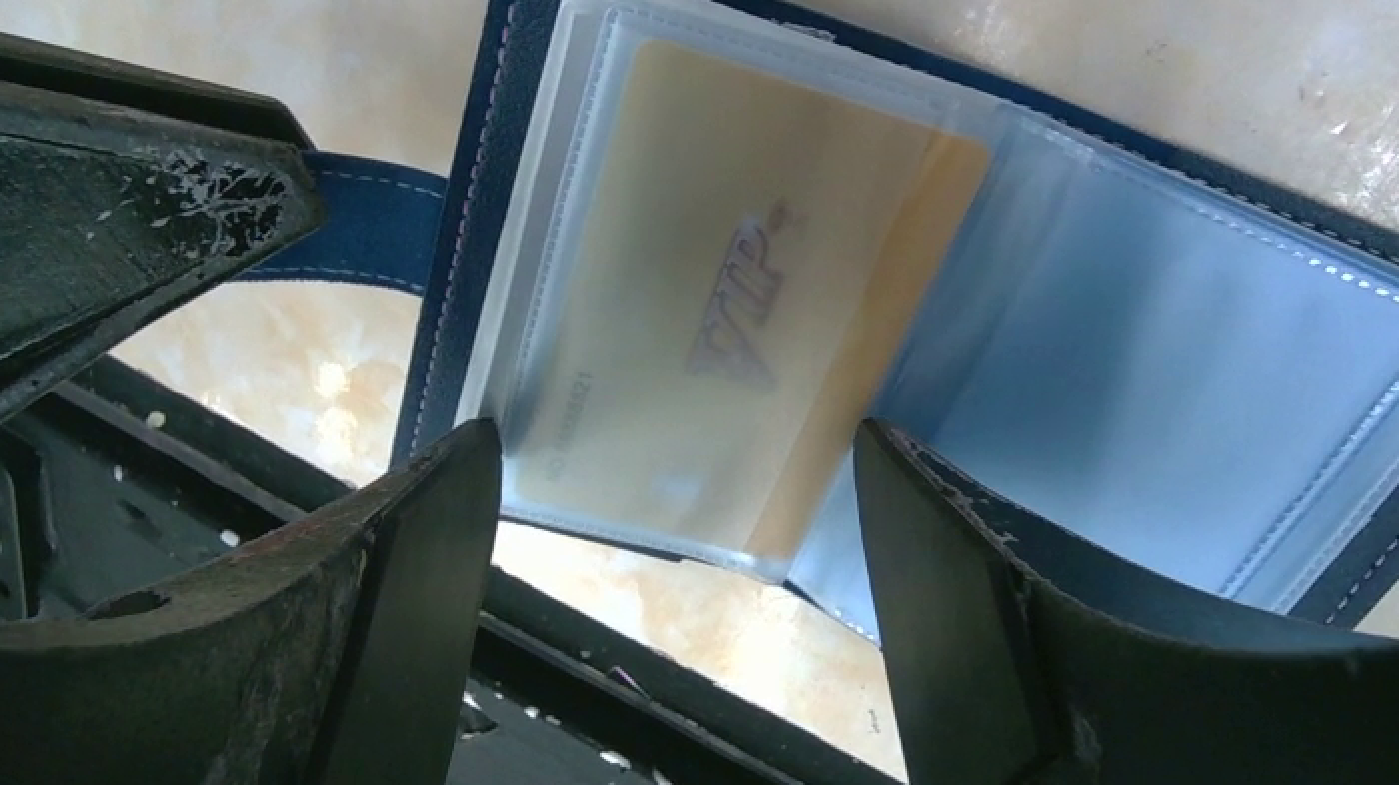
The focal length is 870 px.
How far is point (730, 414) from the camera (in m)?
0.144
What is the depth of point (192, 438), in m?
0.250
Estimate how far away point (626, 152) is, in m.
0.123
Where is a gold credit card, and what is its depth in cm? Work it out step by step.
Position in the image: (778, 200)
Endpoints: (574, 265), (885, 367)
Size in pixels = √((885 − 574)² + (367 − 265)²) = 327 px
Physical size ≈ 5.2 cm
Depth = focal length × physical size / size in pixels = 870 × 5.2 / 327 = 13.8 cm
